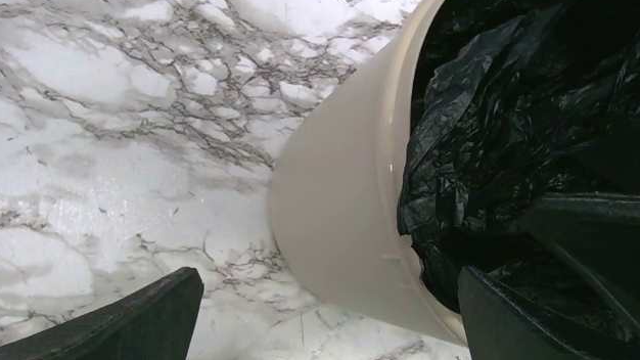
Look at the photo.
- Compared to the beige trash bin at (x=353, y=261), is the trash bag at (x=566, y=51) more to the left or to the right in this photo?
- right
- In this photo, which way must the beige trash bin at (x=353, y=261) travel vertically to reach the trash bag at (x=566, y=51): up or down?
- up
